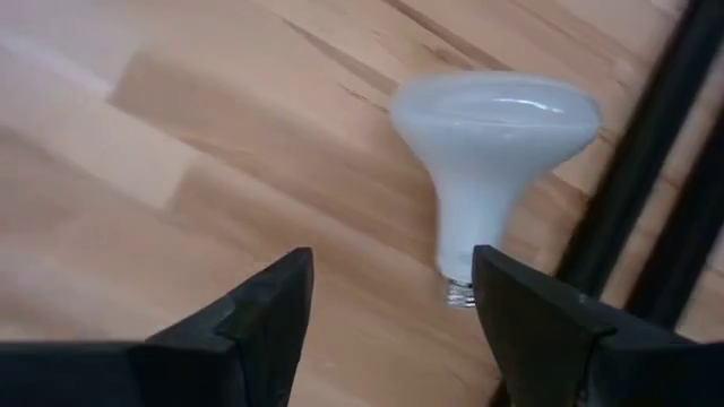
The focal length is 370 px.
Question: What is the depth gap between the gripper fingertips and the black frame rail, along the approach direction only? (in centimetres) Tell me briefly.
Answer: 10 centimeters from the fingertips.

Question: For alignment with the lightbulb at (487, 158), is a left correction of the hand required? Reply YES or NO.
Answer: NO

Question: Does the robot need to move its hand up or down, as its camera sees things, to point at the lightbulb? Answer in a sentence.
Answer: The answer is up.

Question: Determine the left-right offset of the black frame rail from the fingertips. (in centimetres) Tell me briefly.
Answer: 18 centimeters to the right, roughly.

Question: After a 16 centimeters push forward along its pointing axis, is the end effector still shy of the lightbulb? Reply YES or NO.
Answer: NO

